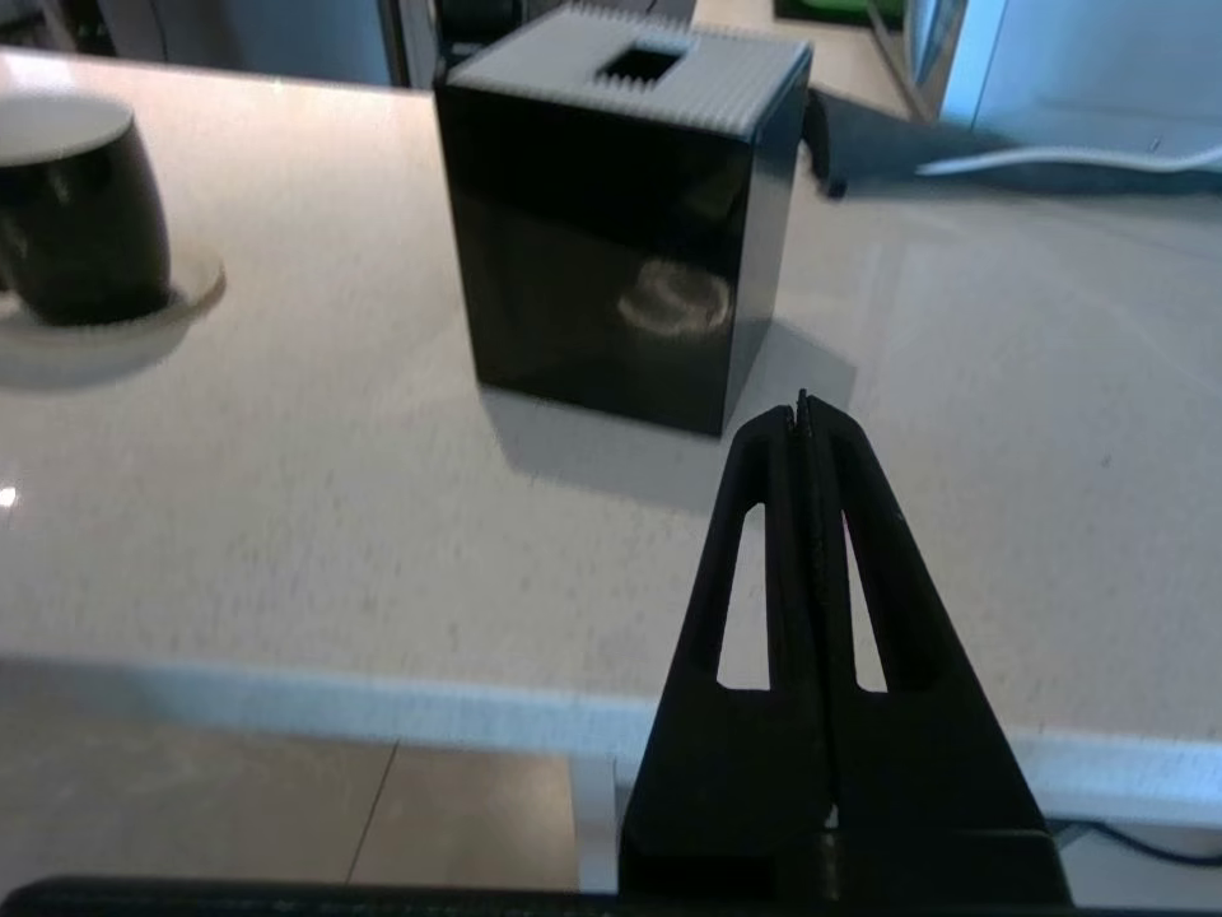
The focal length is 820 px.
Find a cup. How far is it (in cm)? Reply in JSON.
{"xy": [54, 210], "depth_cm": 37.1}
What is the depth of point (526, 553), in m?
0.329
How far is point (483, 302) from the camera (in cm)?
37.5
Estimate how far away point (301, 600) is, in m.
0.303
